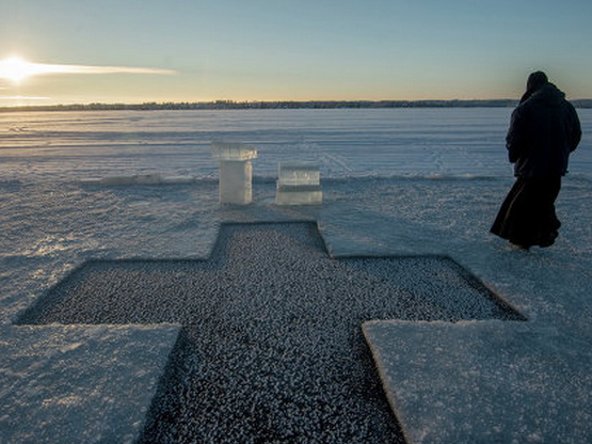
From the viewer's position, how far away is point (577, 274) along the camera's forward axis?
3.87 meters

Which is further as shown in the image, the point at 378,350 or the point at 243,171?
the point at 243,171

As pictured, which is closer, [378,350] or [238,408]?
[238,408]

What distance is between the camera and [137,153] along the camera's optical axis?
581 inches

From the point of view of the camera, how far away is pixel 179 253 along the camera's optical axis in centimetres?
431

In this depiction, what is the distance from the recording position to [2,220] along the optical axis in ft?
17.9

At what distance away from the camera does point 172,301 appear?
331 cm

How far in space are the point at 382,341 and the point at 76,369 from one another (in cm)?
177

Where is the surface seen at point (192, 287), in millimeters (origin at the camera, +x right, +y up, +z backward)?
(-860, -544, -3562)

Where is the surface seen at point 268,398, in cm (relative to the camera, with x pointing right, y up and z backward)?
(-14, -89, -218)

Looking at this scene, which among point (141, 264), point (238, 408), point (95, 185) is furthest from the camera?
point (95, 185)

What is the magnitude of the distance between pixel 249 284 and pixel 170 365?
4.14 feet

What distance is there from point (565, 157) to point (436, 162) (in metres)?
8.12

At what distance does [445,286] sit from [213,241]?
238cm

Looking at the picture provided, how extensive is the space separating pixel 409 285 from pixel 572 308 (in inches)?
45.5

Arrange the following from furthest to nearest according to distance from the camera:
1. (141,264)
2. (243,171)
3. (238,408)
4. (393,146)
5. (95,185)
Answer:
(393,146) > (95,185) > (243,171) > (141,264) > (238,408)

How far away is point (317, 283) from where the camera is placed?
3.67 metres

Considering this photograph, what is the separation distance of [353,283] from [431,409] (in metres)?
1.65

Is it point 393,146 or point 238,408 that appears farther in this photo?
point 393,146

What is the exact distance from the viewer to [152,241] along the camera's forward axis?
4.68 m

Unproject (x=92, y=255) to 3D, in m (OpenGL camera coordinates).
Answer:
(-2.01, -0.33, -4.21)

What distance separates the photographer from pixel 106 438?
6.14 ft

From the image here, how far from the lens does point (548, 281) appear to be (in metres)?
3.73
